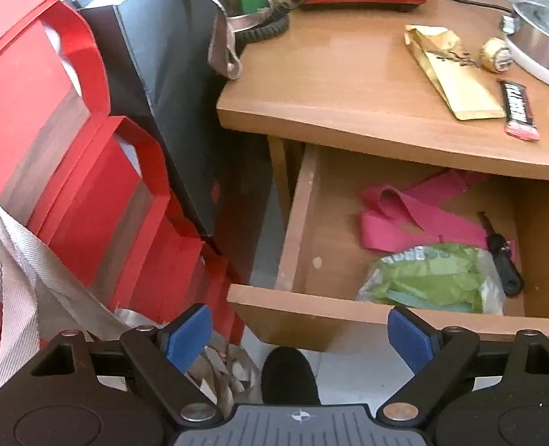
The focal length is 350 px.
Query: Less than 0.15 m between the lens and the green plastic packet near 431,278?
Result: No.
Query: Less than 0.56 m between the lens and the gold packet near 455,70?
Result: Yes.
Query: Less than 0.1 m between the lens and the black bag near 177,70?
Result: No.
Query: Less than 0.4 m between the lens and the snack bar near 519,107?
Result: Yes.
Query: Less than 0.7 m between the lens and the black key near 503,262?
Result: Yes.
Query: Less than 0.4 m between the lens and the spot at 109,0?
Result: Yes.
